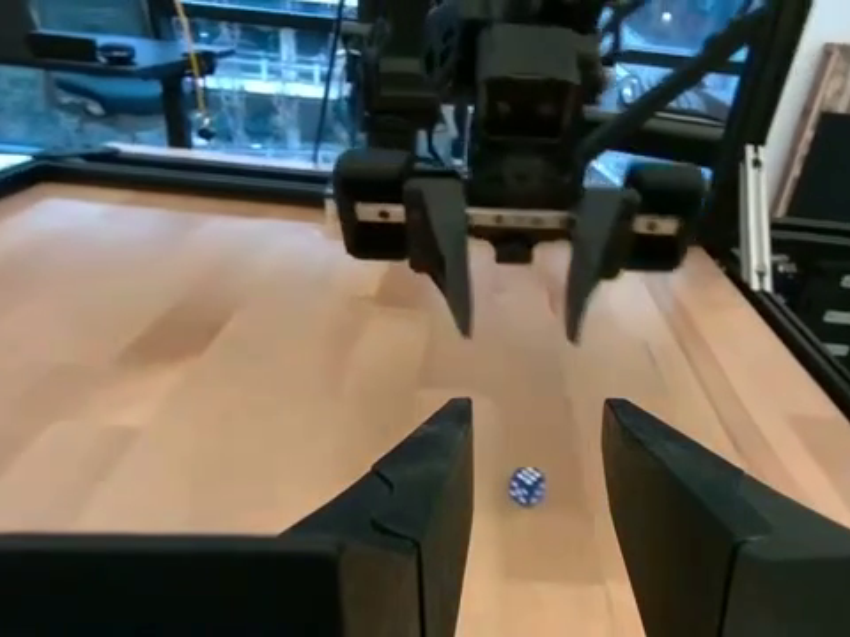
Query: How far is it, along the gripper's heading, from the fingertips to the small blue die seen at x=528, y=480 (m)?
Result: 0.158 meters
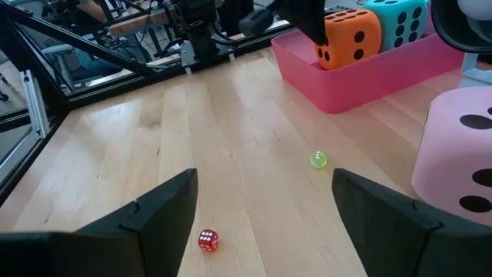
Query: How far is it, along the gripper's heading, from the fingertips to the small red die seen at x=209, y=237 (m)?
Result: 0.078 meters
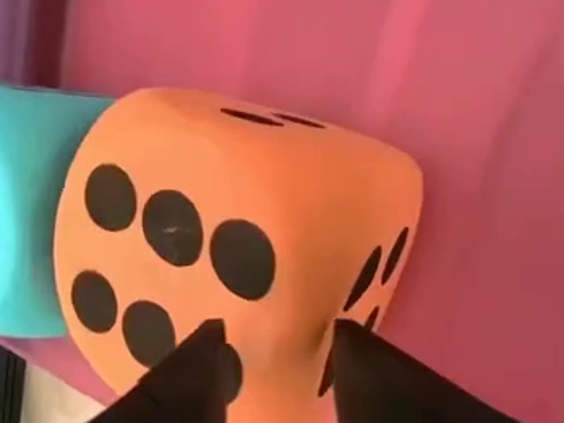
Query: How far is it, along the gripper's heading, from the fingertips to the pink tray seen at x=538, y=68 (m)?
Result: 0.056 meters
